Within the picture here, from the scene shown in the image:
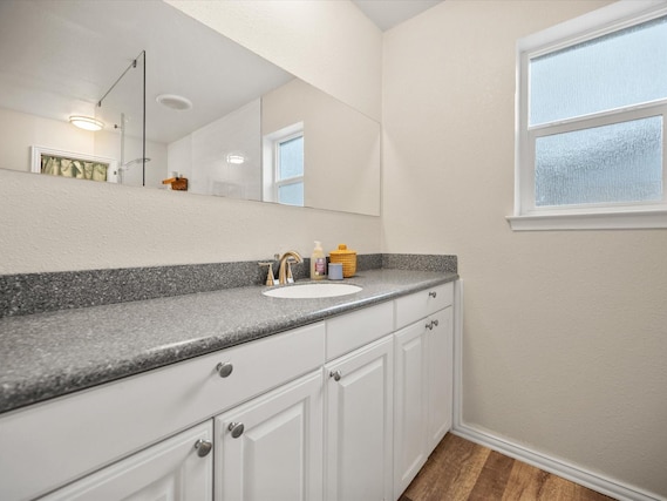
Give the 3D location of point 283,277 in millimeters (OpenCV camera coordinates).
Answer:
(-222, 119, 1383)

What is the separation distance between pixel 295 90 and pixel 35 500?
1.58 meters

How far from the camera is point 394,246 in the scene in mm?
2022

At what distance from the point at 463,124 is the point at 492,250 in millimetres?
708

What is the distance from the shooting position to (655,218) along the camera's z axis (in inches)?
48.7

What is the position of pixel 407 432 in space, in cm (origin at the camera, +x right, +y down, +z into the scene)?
(30, 74, 127)

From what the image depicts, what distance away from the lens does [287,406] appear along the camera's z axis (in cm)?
79

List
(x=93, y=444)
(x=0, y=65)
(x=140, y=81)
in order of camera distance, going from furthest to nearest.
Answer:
(x=140, y=81) > (x=0, y=65) > (x=93, y=444)

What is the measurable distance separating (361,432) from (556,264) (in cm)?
117

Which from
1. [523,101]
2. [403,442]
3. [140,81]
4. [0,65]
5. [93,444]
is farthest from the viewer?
[523,101]

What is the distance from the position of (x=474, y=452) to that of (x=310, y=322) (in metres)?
1.36

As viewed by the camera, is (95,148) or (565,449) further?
(565,449)

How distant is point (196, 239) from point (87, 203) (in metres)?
0.34

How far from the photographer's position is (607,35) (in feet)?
4.76

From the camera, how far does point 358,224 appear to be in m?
1.93

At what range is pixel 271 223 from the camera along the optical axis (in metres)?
1.44

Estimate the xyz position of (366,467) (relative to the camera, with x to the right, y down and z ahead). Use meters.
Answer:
(0.11, 0.73, 1.05)

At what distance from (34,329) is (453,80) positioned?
205 cm

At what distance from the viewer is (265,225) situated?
1415 millimetres

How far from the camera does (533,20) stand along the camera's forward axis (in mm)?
1521

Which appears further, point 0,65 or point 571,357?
point 571,357

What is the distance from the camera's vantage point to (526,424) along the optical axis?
61.0 inches

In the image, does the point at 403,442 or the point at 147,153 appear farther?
the point at 403,442
